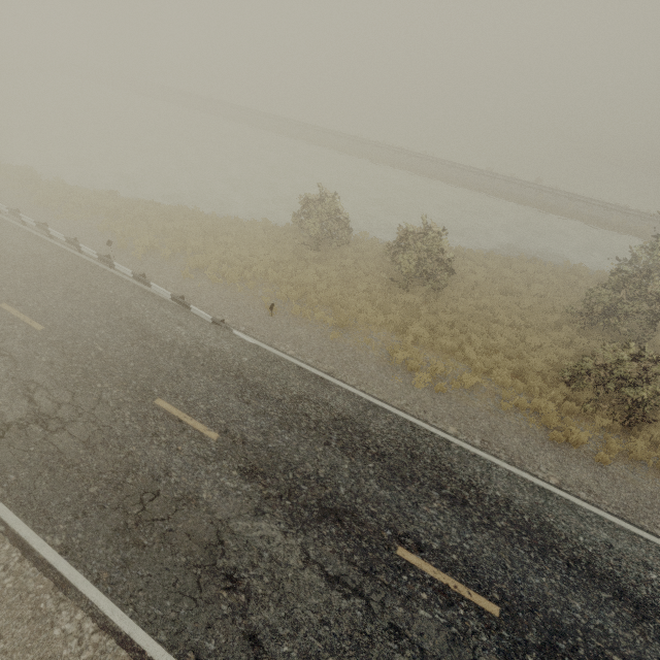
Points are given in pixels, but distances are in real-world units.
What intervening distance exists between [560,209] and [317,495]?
32.4m

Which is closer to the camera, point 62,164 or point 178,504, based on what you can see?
point 178,504

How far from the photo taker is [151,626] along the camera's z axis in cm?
606

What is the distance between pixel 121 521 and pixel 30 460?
114 inches

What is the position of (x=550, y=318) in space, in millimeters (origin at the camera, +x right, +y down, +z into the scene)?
(10373, -559, 15547)

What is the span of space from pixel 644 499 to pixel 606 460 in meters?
1.20

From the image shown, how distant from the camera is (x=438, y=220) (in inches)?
963

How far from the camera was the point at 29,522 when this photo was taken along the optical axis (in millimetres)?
7012

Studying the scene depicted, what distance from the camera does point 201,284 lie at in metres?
14.3

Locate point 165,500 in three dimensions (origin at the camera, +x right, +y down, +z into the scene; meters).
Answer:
(-3.77, 3.92, 7.57)

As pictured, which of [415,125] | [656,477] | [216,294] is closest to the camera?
[656,477]

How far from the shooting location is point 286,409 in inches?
385

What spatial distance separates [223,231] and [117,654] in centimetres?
1663

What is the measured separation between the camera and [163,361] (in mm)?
10539

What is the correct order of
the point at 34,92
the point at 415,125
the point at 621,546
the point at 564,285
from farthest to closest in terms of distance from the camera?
the point at 415,125, the point at 34,92, the point at 564,285, the point at 621,546

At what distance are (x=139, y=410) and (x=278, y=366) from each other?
4.18 meters

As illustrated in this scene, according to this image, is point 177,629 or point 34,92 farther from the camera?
point 34,92

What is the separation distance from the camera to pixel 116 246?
51.4 feet

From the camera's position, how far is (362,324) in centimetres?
1373

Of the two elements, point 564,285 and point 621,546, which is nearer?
point 621,546

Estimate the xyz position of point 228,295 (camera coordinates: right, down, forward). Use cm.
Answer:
(-430, -146, 1396)
